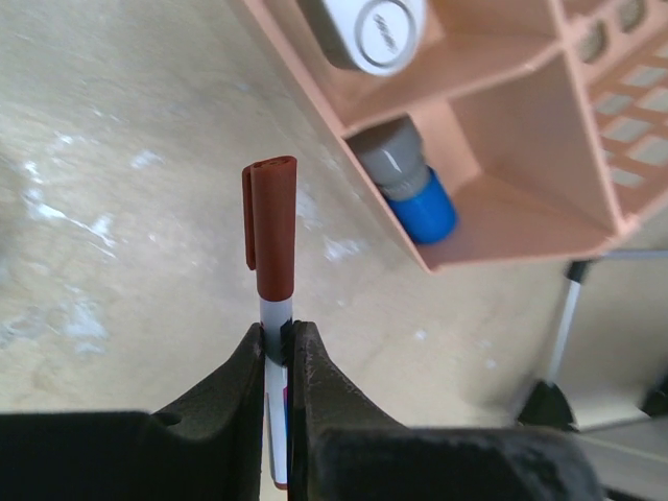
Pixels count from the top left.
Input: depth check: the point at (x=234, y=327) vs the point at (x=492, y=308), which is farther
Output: The point at (x=492, y=308)
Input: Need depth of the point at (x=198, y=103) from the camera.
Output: 18.7 centimeters
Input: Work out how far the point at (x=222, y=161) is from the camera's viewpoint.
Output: 20.1 centimeters
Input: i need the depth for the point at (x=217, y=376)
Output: 9.4 centimeters
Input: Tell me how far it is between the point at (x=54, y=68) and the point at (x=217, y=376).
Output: 14.4 centimeters
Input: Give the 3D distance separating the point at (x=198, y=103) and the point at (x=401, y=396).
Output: 22.6 centimeters
